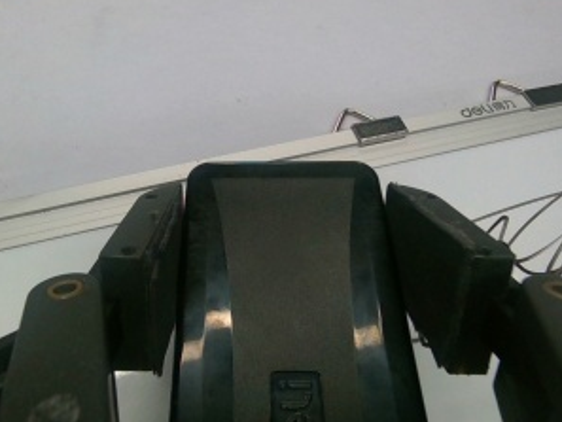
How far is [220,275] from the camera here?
0.253 feet

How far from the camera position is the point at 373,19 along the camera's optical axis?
205 millimetres

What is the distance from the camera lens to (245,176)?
8.8 centimetres

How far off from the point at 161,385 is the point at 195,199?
0.155 ft

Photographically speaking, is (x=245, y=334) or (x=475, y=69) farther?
(x=475, y=69)

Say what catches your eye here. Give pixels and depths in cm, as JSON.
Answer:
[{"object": "black eraser", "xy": [286, 303], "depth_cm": 7.5}]

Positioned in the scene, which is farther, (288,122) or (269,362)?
(288,122)

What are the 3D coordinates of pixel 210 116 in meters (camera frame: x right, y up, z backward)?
(-0.029, 0.039, -0.165)

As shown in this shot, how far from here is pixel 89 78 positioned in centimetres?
17.1

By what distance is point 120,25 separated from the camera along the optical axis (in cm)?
19.1

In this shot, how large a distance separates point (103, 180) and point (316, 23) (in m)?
0.13

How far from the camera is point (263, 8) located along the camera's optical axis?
0.668 ft

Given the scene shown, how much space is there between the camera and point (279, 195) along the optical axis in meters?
0.09

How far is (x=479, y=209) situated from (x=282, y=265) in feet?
0.30

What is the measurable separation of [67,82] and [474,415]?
0.19 meters

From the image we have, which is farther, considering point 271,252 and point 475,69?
point 475,69

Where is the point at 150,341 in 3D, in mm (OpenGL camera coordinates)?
(-22, -22, -68)

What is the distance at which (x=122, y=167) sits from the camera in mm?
149
